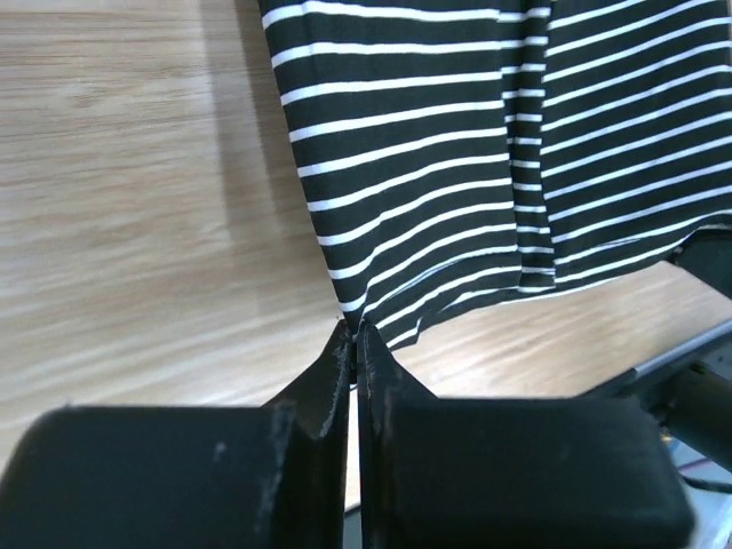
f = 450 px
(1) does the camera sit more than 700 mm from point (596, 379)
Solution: no
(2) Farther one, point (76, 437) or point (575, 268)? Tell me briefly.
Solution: point (575, 268)
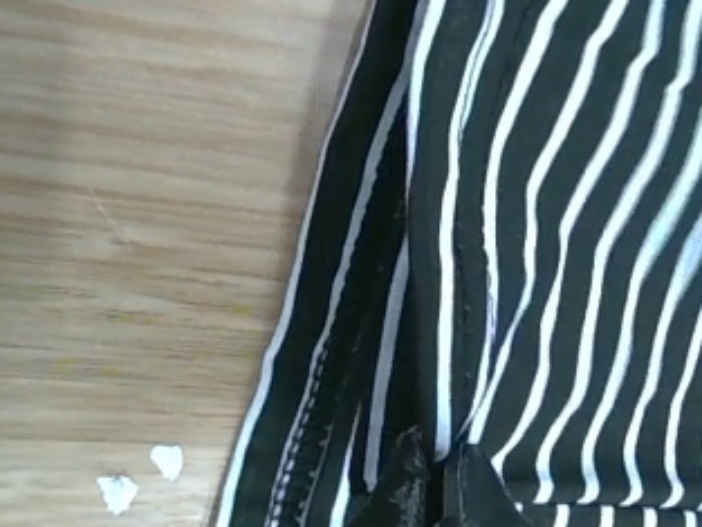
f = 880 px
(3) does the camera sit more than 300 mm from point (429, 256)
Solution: no
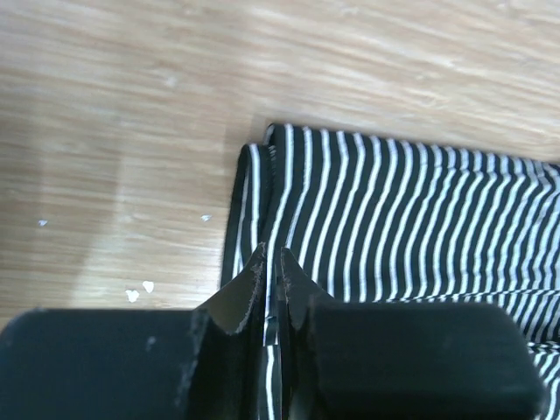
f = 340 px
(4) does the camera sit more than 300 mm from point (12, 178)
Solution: no
